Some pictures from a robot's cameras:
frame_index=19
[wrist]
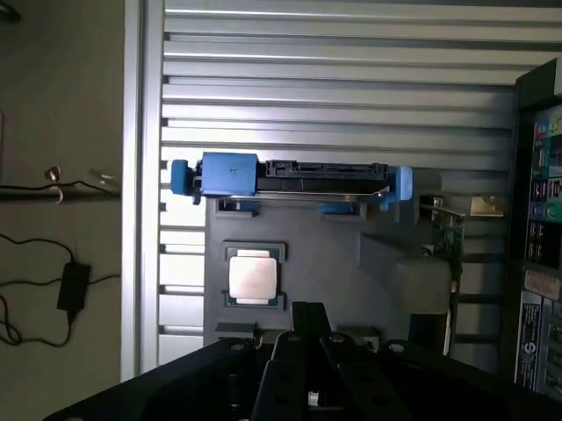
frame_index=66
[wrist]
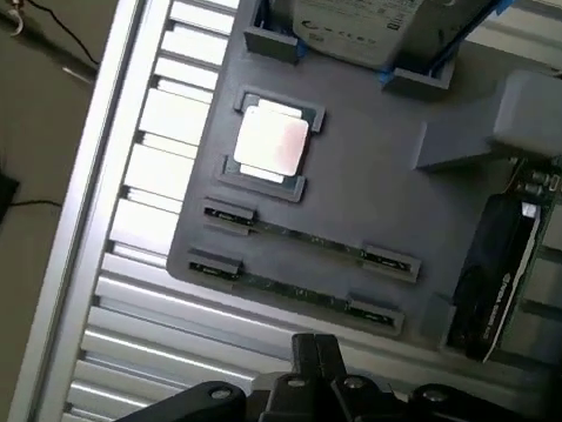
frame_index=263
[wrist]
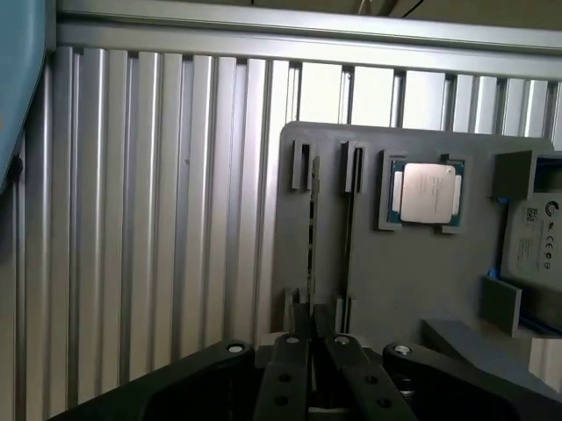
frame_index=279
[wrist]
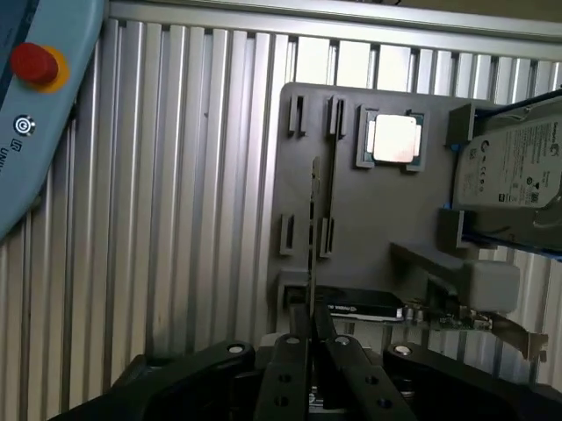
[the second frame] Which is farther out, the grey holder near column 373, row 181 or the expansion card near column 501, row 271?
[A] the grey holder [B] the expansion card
A
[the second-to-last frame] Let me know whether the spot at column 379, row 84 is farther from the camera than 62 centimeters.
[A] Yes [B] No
B
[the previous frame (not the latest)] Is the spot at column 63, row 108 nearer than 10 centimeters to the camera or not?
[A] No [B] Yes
A
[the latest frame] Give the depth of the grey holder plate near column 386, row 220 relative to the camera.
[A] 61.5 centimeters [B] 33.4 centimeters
B
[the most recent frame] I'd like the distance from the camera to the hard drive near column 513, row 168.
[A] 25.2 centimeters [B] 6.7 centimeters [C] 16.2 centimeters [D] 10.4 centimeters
A
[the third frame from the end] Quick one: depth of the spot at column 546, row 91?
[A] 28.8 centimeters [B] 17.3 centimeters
B
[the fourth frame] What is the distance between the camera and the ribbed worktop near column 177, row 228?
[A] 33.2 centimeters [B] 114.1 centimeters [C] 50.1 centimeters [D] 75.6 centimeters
A
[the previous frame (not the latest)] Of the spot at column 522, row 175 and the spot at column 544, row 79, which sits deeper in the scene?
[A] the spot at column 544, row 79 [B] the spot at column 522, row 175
A
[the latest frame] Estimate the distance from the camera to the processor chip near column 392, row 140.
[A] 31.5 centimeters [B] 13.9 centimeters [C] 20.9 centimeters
A
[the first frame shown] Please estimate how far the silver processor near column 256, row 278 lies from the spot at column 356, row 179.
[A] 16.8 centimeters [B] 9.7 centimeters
A
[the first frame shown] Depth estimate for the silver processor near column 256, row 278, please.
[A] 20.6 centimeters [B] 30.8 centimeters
B
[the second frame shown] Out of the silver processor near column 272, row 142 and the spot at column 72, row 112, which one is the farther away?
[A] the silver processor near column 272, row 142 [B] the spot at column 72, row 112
B
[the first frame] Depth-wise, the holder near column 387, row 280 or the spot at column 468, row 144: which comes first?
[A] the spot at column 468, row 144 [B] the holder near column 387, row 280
B
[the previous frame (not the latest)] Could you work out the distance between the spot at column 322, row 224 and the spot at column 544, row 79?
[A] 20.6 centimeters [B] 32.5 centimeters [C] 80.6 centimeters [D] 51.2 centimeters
A
